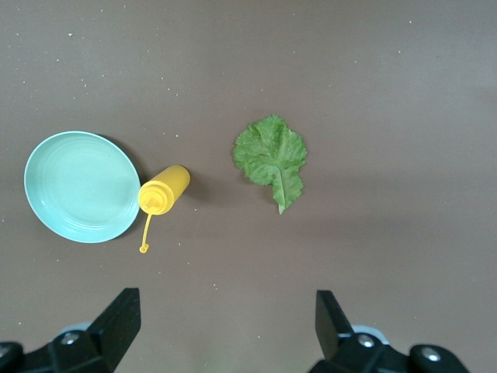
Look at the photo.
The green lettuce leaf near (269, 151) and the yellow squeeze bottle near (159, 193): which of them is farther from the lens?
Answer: The green lettuce leaf is farther.
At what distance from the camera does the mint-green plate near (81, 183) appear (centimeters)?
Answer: I'd say 52.9 centimeters.
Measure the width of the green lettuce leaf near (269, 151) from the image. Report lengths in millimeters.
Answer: My estimate is 142 millimeters.
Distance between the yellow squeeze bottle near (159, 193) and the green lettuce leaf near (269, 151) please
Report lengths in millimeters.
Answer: Close to 212 millimeters.
